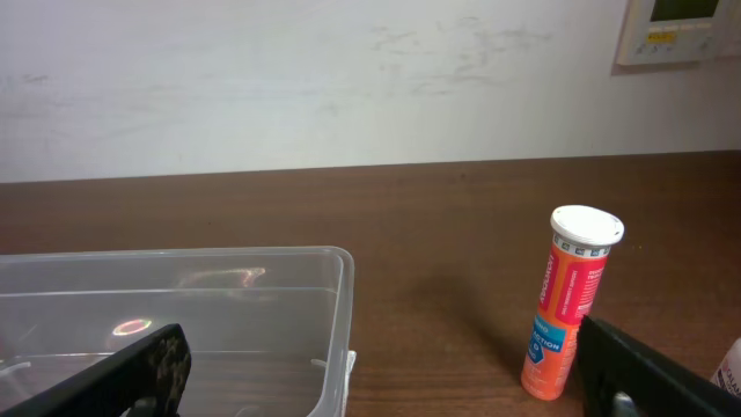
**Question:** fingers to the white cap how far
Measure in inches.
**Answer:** 6 inches

